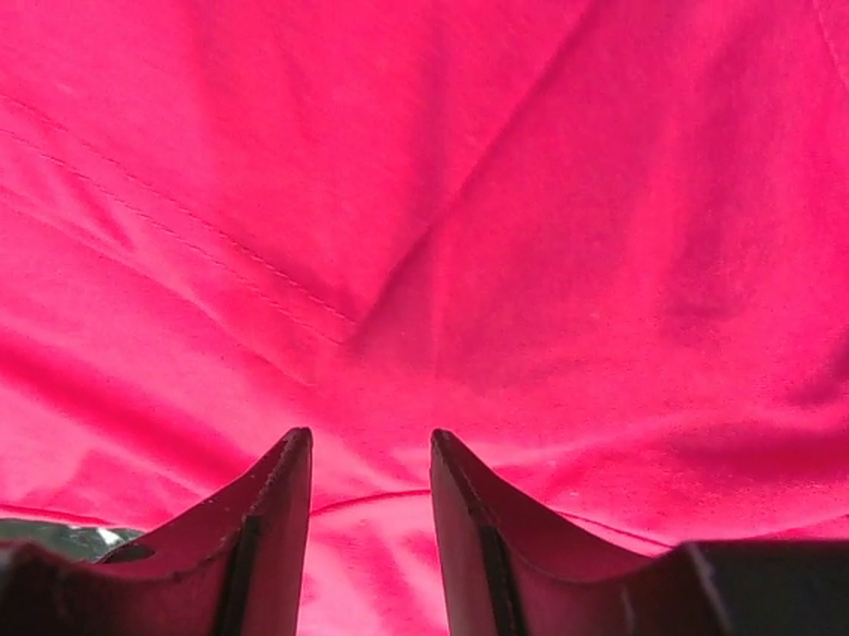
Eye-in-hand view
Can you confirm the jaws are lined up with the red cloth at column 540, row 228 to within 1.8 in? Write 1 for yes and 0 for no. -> 0
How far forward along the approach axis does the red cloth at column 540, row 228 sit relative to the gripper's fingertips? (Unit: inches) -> 0.7
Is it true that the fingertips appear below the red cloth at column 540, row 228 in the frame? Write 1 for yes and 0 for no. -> 1
